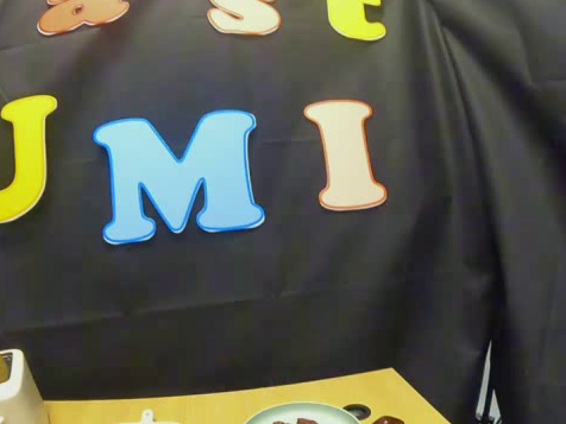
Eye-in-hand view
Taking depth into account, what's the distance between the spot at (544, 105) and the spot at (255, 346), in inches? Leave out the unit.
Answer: 37.1
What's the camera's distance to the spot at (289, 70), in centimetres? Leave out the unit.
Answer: 88.4
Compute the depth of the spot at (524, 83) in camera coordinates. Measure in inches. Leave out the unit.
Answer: 30.5
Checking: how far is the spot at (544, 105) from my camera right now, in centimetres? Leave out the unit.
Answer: 72.6
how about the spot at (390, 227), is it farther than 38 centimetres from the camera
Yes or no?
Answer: yes
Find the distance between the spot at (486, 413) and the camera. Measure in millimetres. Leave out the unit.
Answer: 827
